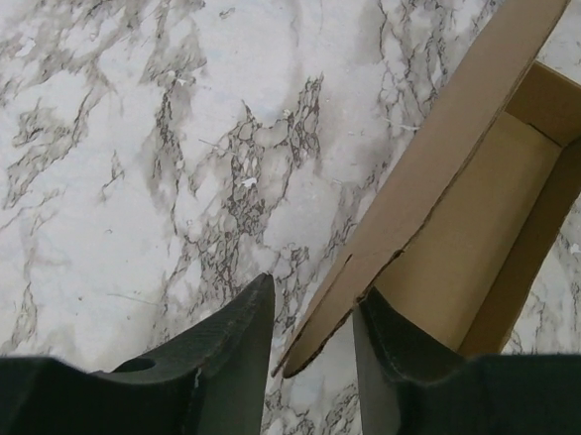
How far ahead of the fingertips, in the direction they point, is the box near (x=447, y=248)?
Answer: 90 mm
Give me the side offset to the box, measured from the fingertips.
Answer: right 83 mm
